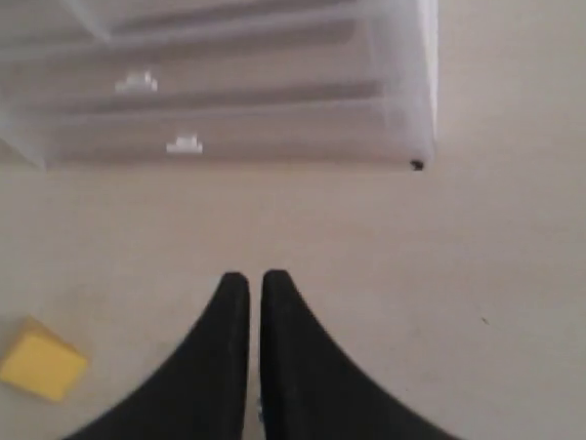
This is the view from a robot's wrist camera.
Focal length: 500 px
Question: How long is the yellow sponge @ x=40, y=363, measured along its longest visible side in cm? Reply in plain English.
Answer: My estimate is 5.1 centimetres.

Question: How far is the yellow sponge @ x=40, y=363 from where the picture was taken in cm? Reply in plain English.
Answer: Estimated at 32.9 centimetres.

